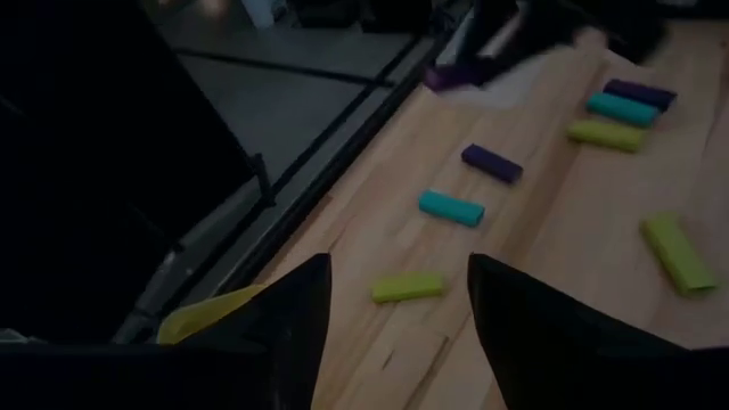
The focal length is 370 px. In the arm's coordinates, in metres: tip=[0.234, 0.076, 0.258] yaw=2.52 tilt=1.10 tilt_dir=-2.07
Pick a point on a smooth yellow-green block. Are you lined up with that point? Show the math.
Smooth yellow-green block: pixel (613, 136)
Going straight down, the gripper lands: below the image
Offset right in the image ≈ 0.230 m
Offset up in the image ≈ 0.293 m
Image right, in the arm's axes = (cos(yaw), sin(yaw)) = (cos(2.52), sin(2.52)) = (-0.813, 0.582)
Image up, in the arm's axes = (-sin(yaw), cos(yaw)) = (-0.582, -0.813)
Move = offset right × image right + offset up × image up = 0.230 × (-0.813, 0.582) + 0.293 × (-0.582, -0.813) = (-0.358, -0.104) m
New position = tip + move = (0.234, 0.076) + (-0.358, -0.104) = (-0.124, -0.028) m
Length of the move = √((-0.358)² + (-0.104)²) = 0.373 m
Lined up (within 0.02 m)? 0.373 ≥ 0.02, so no
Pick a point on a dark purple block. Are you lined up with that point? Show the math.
Dark purple block: pixel (476, 157)
Going straight down, the gripper lands: below the image
Offset right in the image ≈ 0.074 m
Offset up in the image ≈ 0.302 m
Image right, in the arm's axes = (cos(yaw), sin(yaw)) = (cos(2.52), sin(2.52)) = (-0.813, 0.582)
Image up, in the arm's axes = (-sin(yaw), cos(yaw)) = (-0.582, -0.813)
Move = offset right × image right + offset up × image up = 0.074 × (-0.813, 0.582) + 0.302 × (-0.582, -0.813) = (-0.236, -0.202) m
New position = tip + move = (0.234, 0.076) + (-0.236, -0.202) = (-0.002, -0.126) m
Length of the move = √((-0.236)² + (-0.202)²) = 0.311 m
Lined up (within 0.02 m)? 0.311 ≥ 0.02, so no
